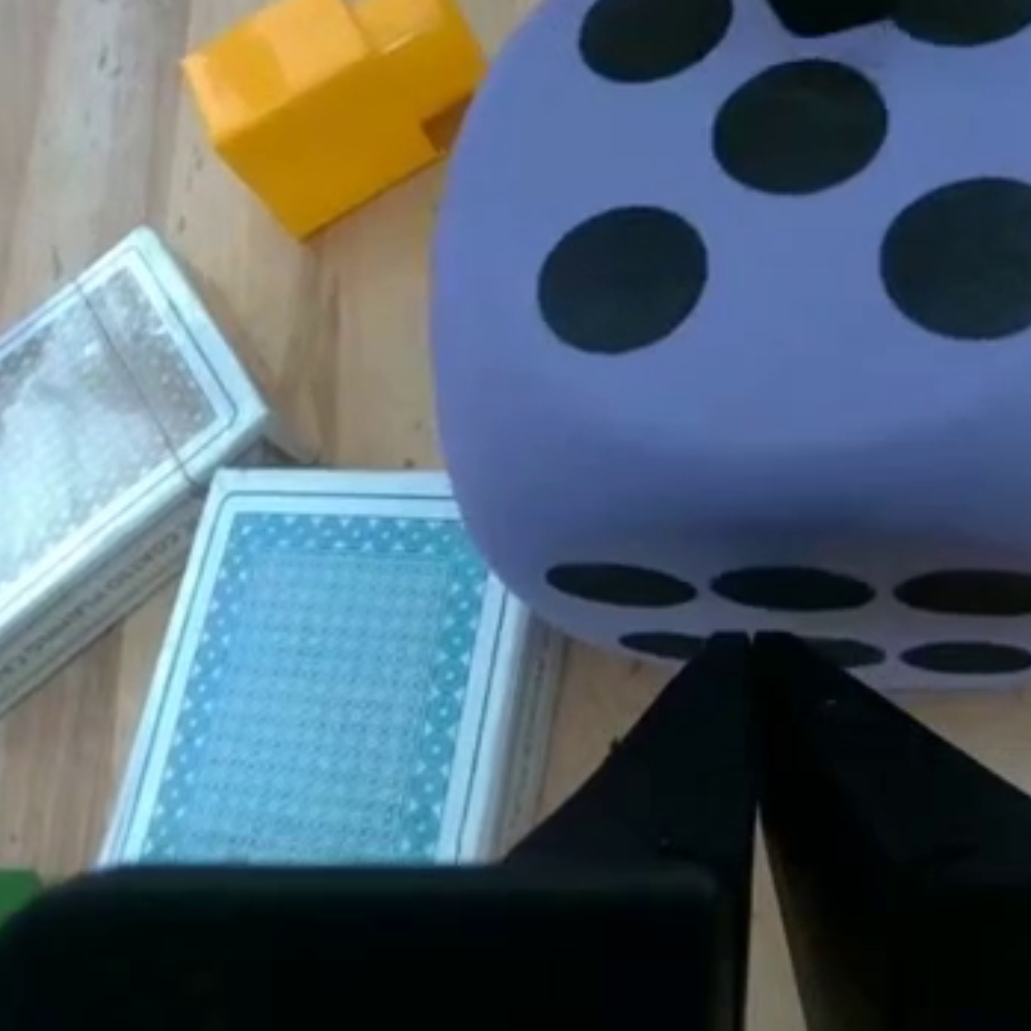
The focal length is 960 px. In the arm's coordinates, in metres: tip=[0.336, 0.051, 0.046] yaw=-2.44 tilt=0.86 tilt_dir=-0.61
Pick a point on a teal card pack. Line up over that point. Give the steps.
Teal card pack: pixel (338, 748)
Going straight down, the gripper lands at: (745, 668)
Gap right in the picture ≈ -0.069 m
Gap up in the picture ≈ -0.001 m
Picture right, in the arm's axes = (cos(yaw), sin(yaw)) = (cos(-2.44), sin(-2.44)) = (-0.764, -0.645)
Picture up, in the arm's axes = (-sin(yaw), cos(yaw)) = (0.645, -0.764)
Move = gap right * picture right + gap up * picture up = -0.069 * (-0.764, -0.645) + (-0.001) * (0.645, -0.764) = (0.052, 0.045) m
Goal = tip + move = (0.336, 0.051) + (0.052, 0.045) = (0.388, 0.096) m
Length of the move = sqrt(0.052^2 + 0.045^2) = 0.069 m
Lined up already (within 0.02 m)? 0.069 >= 0.02, so no
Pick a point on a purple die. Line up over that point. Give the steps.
Purple die: pixel (837, 258)
Going straight down, the gripper lands at: (745, 668)
Gap right in the picture ≈ 0.017 m
Gap up in the picture ≈ 0.023 m
Picture right, in the arm's axes = (cos(yaw), sin(yaw)) = (cos(-2.44), sin(-2.44)) = (-0.764, -0.645)
Picture up, in the arm's axes = (-sin(yaw), cos(yaw)) = (0.645, -0.764)
Move = gap right * picture right + gap up * picture up = 0.017 * (-0.764, -0.645) + 0.023 * (0.645, -0.764) = (0.002, -0.029) m
Goal = tip + move = (0.336, 0.051) + (0.002, -0.029) = (0.338, 0.022) m
Length of the move = sqrt(0.002^2 + (-0.029)^2) = 0.029 m
Lined up already (within 0.02 m)? 0.029 >= 0.02, so no
